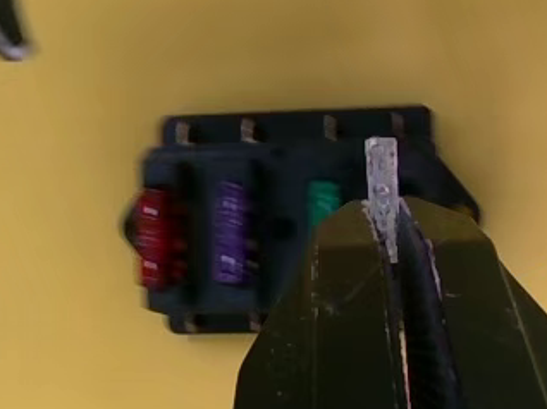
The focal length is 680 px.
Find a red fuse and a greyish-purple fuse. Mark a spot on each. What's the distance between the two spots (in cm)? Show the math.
Red fuse: pixel (159, 225), depth ≈ 14.0 cm
Greyish-purple fuse: pixel (231, 200), depth ≈ 13.9 cm
Gap across the image ≈ 1.6 cm
Depth gap = 14.0 − 13.9 = 0.1 cm
Total distance = √(gap across the image² + depth gap²) = √(1.6² + 0.1²) = 1.6 cm
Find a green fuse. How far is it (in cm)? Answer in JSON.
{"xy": [322, 195], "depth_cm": 13.9}
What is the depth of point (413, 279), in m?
0.078
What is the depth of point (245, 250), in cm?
13.8
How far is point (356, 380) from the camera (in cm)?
6.2
